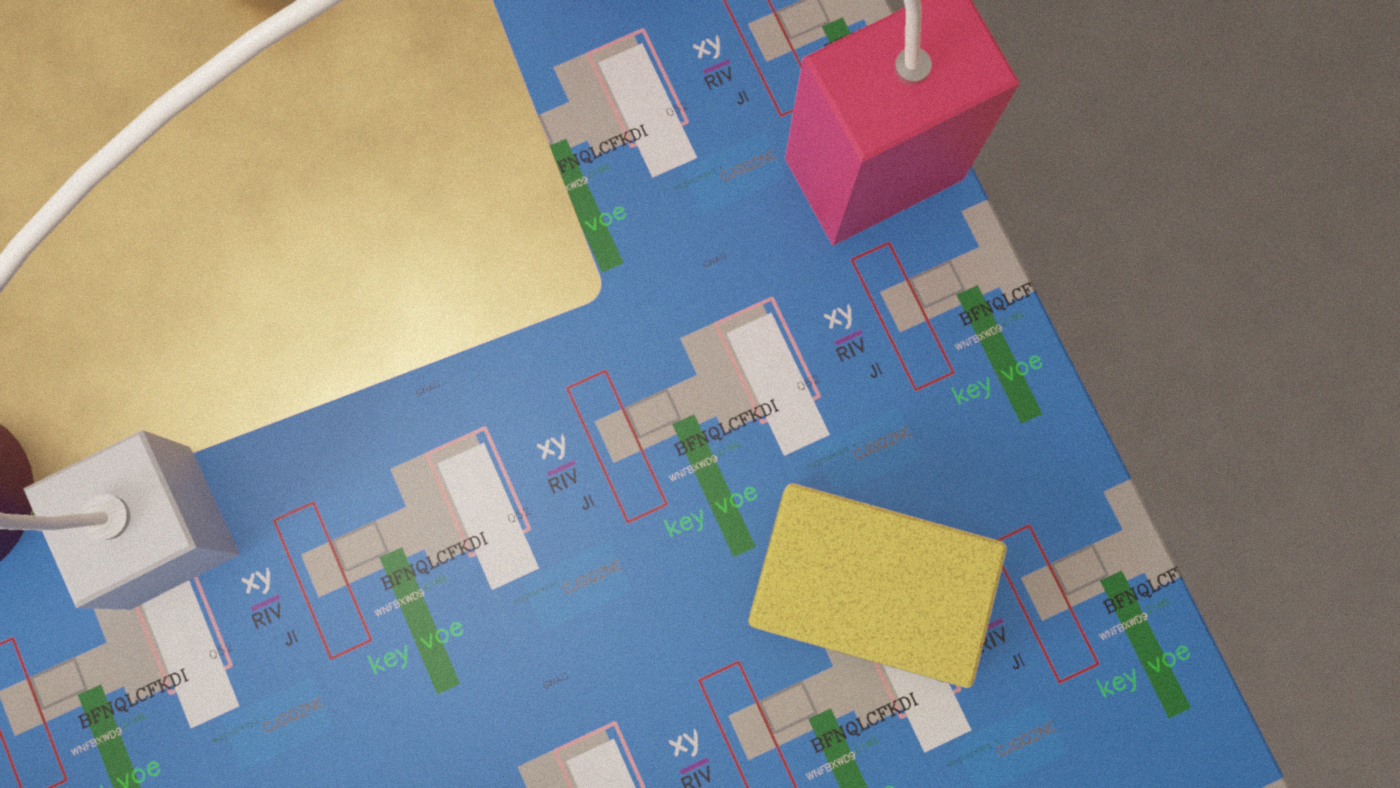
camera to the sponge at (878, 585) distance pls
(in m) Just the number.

0.696

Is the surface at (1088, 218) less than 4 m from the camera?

Yes

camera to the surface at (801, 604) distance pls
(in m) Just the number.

0.694

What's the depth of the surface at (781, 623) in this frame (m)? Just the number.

0.693

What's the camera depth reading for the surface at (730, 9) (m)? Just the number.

0.778

